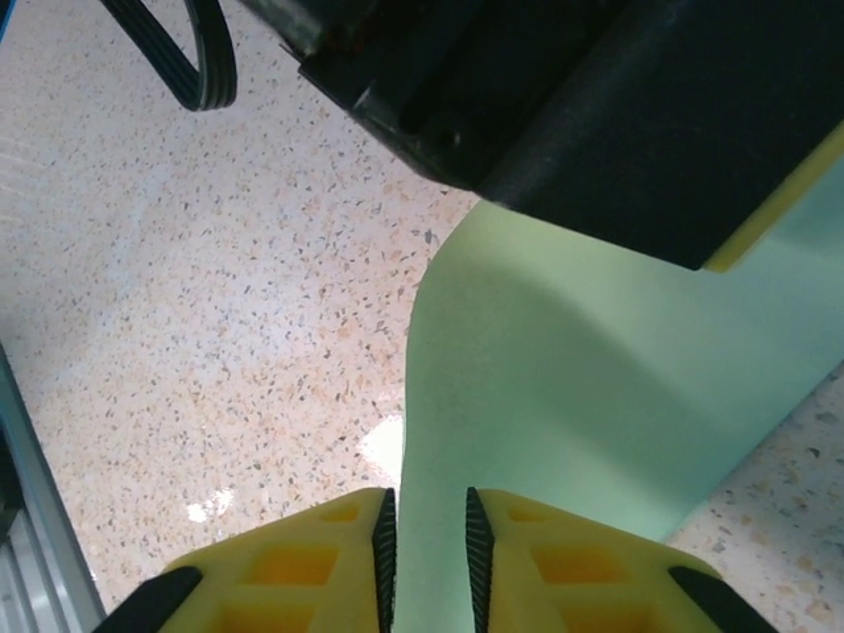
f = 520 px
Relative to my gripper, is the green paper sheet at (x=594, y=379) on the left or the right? right
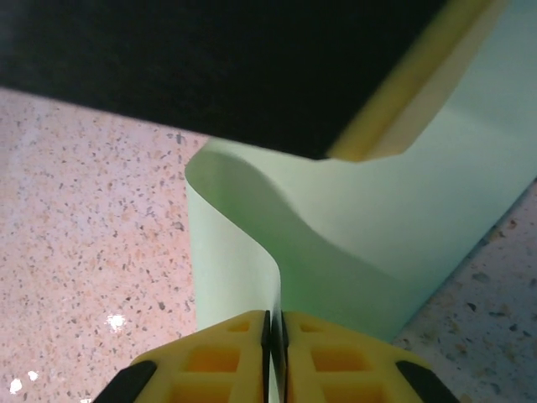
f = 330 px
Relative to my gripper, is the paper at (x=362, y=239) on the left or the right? right
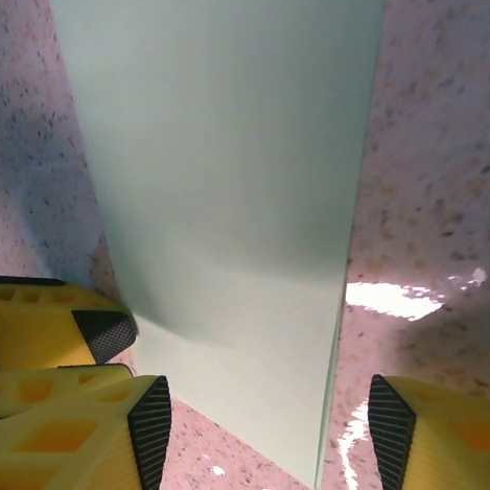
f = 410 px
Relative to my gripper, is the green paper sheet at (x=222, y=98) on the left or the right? left
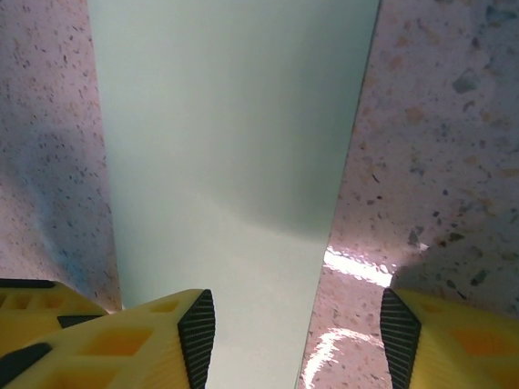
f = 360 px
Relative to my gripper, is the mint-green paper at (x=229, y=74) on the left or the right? left
